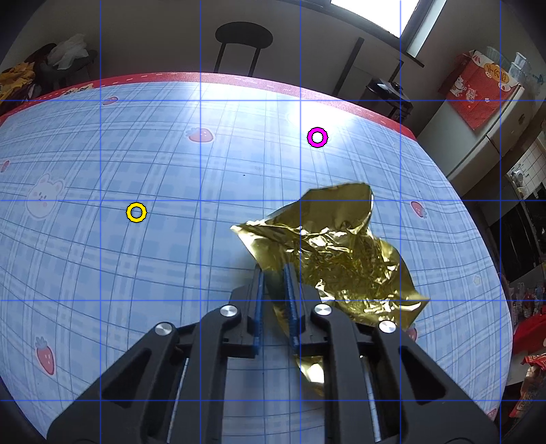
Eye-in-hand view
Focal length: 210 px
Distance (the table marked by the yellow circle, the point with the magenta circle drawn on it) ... 20.8 cm.
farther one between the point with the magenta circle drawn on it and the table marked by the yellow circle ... The point with the magenta circle drawn on it.
